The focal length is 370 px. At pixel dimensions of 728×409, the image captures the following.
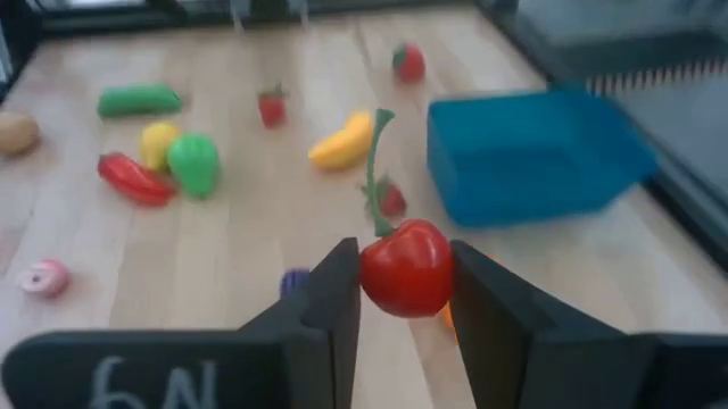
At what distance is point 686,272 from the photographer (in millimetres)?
336

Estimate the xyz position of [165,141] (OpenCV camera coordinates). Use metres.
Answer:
(-0.204, -0.064, 0.376)

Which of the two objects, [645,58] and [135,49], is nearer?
[135,49]

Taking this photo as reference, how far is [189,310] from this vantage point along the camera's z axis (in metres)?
0.300

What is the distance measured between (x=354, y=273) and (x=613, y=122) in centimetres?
38.6

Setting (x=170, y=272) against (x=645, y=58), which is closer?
(x=170, y=272)

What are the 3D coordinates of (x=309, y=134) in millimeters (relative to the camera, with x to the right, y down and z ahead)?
(-65, -83, 442)

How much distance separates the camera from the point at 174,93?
46.2cm

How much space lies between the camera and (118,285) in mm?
312

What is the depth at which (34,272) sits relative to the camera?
0.293 metres

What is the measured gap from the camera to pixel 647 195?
394 millimetres

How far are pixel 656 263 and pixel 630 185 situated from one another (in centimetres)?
8.1

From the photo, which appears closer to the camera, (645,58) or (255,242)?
(255,242)

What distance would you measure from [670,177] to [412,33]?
1.359 feet

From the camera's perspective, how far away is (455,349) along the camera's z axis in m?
0.287

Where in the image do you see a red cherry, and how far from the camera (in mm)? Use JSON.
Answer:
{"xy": [406, 266], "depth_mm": 90}

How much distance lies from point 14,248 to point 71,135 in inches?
6.21

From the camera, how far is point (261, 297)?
310 millimetres
